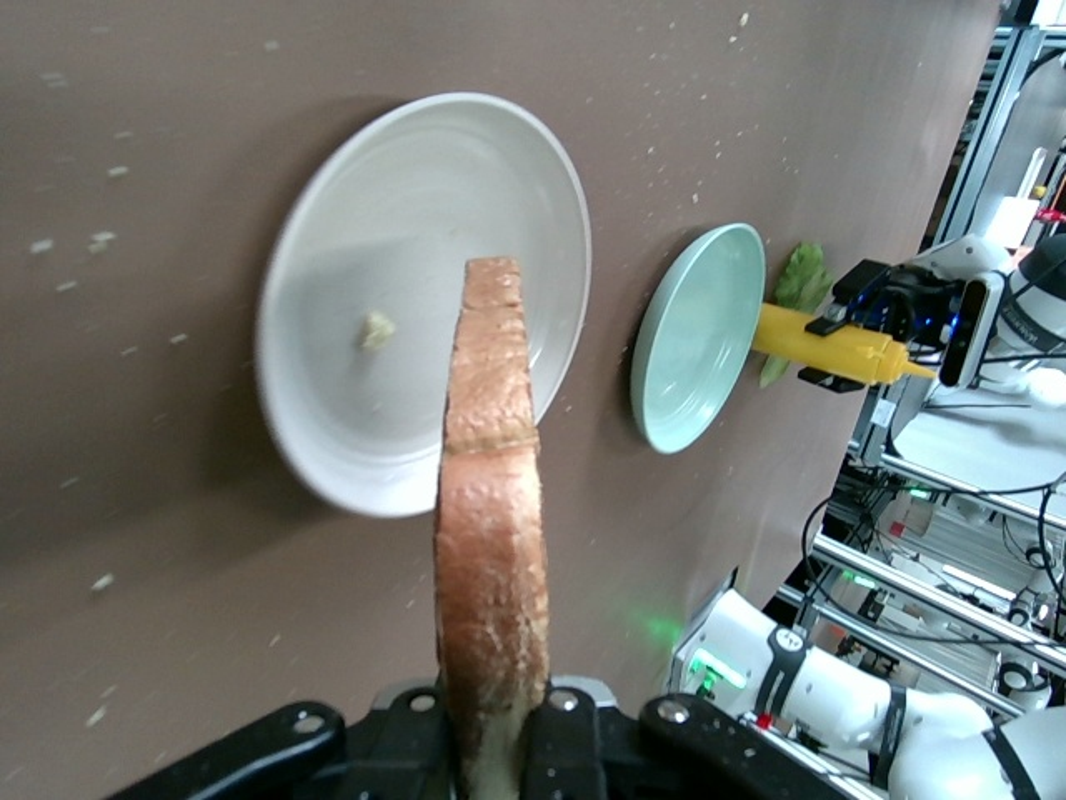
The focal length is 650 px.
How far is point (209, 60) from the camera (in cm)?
21.0
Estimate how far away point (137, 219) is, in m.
0.210
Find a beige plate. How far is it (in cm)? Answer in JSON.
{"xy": [415, 200], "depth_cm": 28.4}
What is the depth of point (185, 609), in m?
0.276
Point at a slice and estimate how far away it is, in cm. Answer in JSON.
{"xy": [493, 550], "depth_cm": 9.8}
